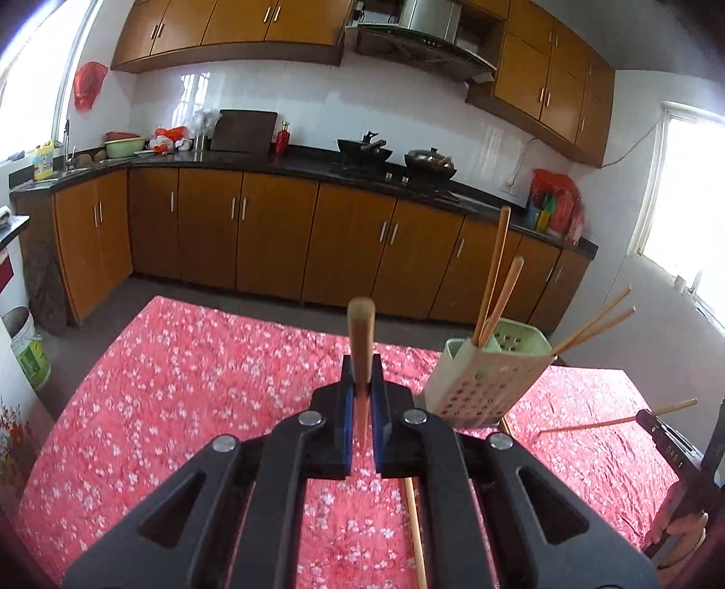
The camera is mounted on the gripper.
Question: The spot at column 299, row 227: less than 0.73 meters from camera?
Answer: No

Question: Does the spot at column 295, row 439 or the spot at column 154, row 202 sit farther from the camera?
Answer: The spot at column 154, row 202

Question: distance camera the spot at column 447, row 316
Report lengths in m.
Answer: About 1.70 meters

